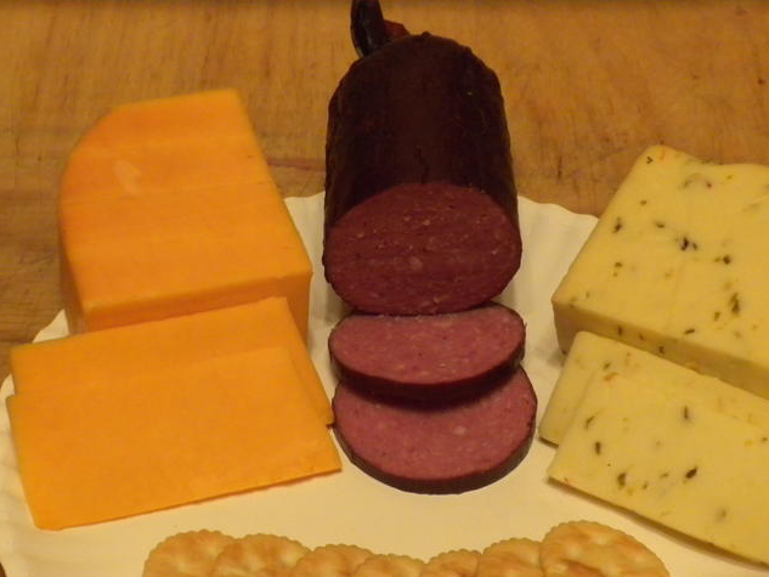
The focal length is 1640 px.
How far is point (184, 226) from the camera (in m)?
0.479
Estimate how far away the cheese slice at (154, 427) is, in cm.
46.3
